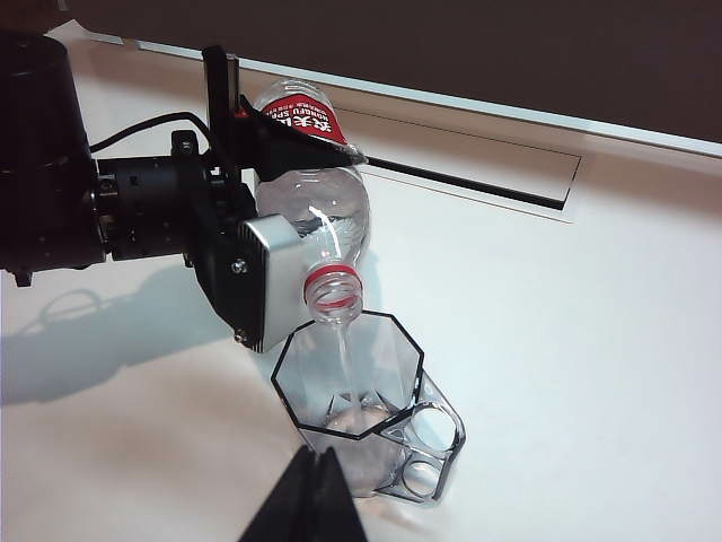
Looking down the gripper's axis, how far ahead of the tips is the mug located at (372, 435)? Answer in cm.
10.6 cm
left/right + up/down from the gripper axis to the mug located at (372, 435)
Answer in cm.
Right: 0.9 cm, then down: 11.5 cm
